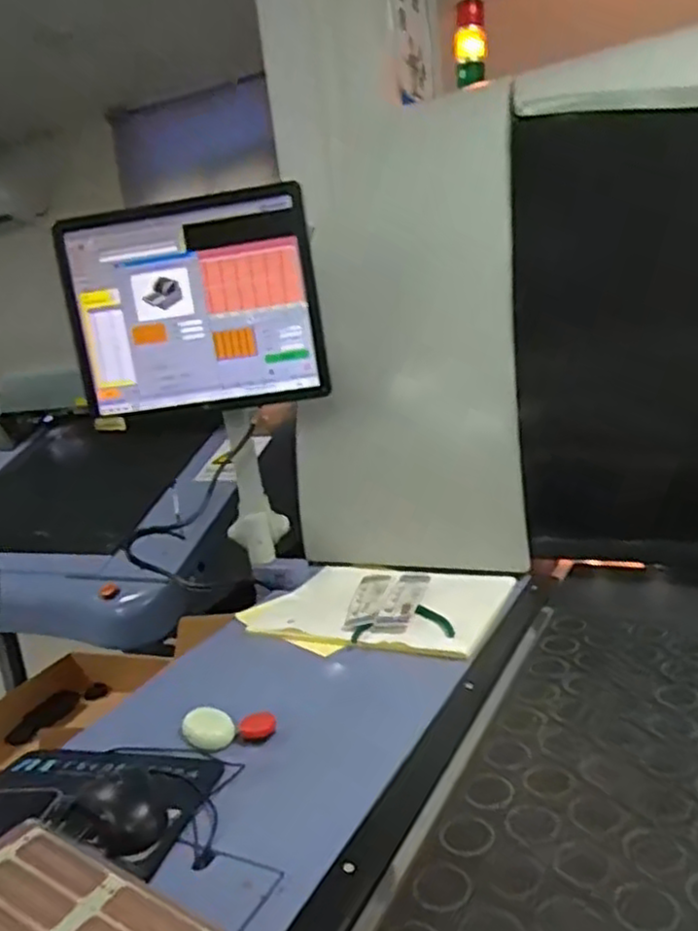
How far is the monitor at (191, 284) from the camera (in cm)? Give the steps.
Edge pixels: (71, 331), (317, 289)
Actual span ≈ 37.6 cm
Span in the image = √((317 - 71)² + (331 - 289)²) = 250 px
Focal length ≈ 730 px
Depth = focal length · actual span / span in the image = 730 · 37.6 / 250 = 109.8 cm
